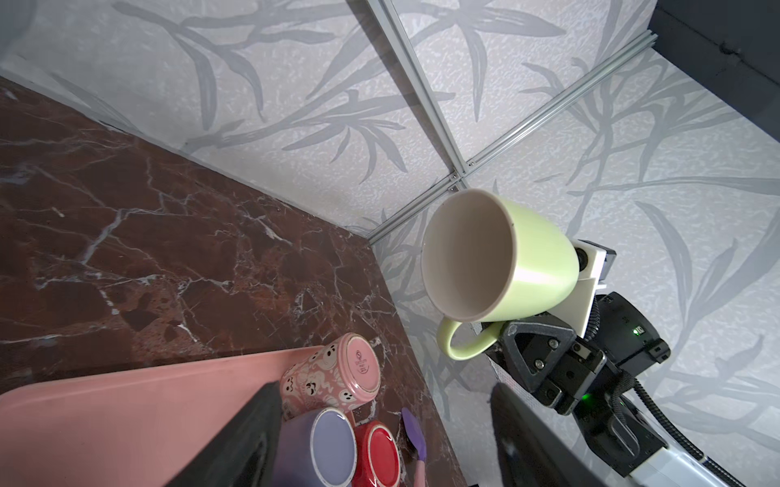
**If the green mug is going to bump into the pink ghost-patterned cup by moving sideways, it has to move which way in the picture, left or right?**
Left

**For the slowest grab of the green mug, should the gripper parked at the left or right edge of the picture be used?**
Left

**Moving at the same steady speed straight from the camera, which could the gripper reach last, the pink ghost-patterned cup or the green mug?**
The pink ghost-patterned cup

**When handing tools across in bottom-to-top image order, which of the green mug or the pink ghost-patterned cup passes over first?**
The pink ghost-patterned cup

